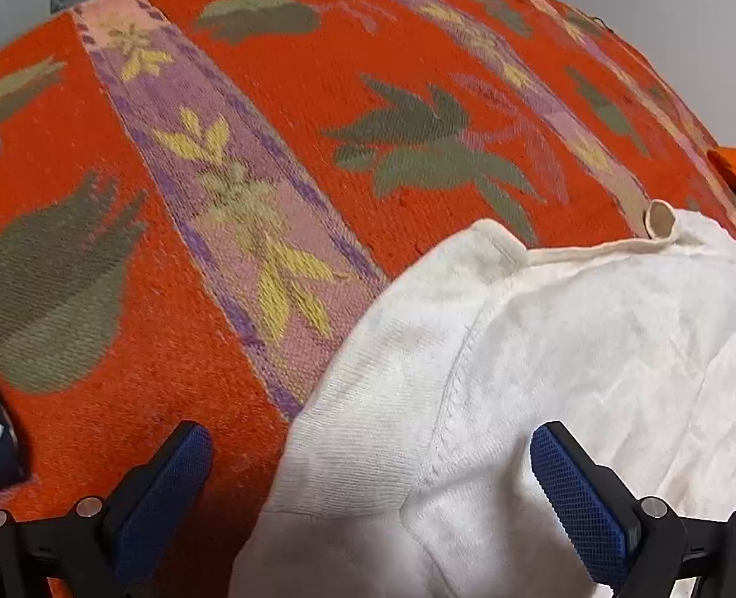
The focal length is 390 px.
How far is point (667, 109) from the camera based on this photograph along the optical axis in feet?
1.188

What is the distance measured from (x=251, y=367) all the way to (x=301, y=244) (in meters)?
0.051

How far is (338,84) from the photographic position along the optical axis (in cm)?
19.3

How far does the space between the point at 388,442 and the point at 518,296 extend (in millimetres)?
83

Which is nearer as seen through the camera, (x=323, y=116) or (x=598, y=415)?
(x=598, y=415)

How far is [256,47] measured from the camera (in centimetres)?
19.4

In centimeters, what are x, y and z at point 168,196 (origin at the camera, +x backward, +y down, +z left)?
(-14.1, -4.2, 8.2)

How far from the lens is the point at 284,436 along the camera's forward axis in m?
0.117

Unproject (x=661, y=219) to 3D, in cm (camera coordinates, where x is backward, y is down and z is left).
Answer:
(-22.0, -6.0, -21.4)

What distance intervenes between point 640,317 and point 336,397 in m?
0.158

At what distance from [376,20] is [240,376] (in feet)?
0.872

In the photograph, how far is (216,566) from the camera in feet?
0.307

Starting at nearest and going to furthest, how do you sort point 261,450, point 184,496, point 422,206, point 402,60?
point 184,496 < point 261,450 < point 422,206 < point 402,60

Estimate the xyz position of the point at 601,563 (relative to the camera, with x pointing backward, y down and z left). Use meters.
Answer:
(-0.059, 0.058, -0.052)

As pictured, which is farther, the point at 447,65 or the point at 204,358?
the point at 447,65

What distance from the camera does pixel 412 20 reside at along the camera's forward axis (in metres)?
0.248

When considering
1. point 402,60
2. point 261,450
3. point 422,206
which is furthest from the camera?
point 402,60

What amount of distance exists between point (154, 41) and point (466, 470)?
0.945 ft

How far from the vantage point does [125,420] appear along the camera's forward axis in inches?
4.14

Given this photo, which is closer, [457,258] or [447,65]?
[457,258]

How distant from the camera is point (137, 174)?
0.465 feet

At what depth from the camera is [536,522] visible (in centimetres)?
11.4

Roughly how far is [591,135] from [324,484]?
0.298m
